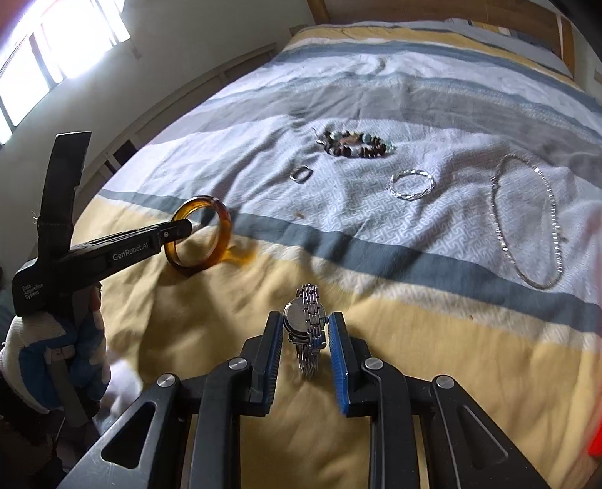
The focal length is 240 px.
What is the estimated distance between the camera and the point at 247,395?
0.061m

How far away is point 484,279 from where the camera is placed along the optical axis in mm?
117

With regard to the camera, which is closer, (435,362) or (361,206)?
(435,362)

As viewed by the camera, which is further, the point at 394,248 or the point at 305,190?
the point at 305,190

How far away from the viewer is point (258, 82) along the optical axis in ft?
2.052

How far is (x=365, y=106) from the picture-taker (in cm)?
29.1

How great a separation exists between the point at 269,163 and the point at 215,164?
0.094 metres

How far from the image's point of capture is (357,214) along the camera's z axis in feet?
0.586

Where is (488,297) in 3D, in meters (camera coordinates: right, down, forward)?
(0.115, 0.031, 0.109)

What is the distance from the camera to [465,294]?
0.117 meters

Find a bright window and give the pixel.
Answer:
[50,45]

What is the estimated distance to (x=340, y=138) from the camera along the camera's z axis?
0.815ft

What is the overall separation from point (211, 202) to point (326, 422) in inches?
7.45

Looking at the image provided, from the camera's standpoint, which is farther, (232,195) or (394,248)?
(232,195)

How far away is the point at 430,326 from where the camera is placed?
0.115 m

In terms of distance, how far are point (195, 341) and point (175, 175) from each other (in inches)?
11.27

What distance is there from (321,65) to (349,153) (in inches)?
22.14

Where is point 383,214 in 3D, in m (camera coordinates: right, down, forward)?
(0.062, -0.023, 0.171)
